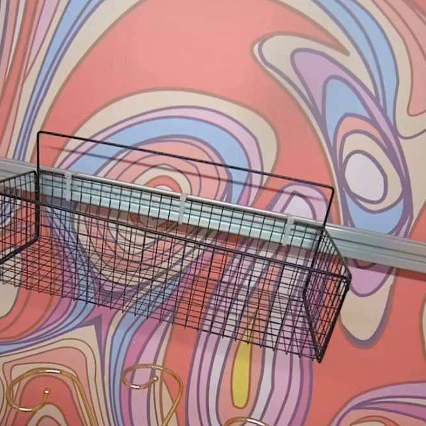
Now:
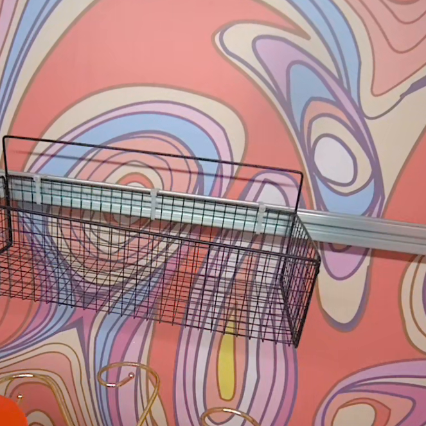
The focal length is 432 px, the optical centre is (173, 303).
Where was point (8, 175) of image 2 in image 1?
[39, 170]
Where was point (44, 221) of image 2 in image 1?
[71, 218]
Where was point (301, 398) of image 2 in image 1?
[314, 411]
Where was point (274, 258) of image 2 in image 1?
[297, 271]
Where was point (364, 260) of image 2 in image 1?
[388, 279]
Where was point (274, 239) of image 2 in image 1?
[298, 251]
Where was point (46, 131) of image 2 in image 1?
[79, 129]
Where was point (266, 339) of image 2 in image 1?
[283, 350]
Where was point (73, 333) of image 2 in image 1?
[91, 330]
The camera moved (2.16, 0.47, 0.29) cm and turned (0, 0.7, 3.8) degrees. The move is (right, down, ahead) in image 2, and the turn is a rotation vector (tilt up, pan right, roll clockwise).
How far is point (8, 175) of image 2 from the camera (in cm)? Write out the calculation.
In image 1: (39, 170)
Lens distortion: small, but non-square pixels can throw off triangulation
Estimated depth: about 54.5 cm
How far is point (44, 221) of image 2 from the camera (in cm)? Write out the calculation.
In image 1: (71, 218)
Lens distortion: small, but non-square pixels can throw off triangulation
Estimated depth: about 61.3 cm
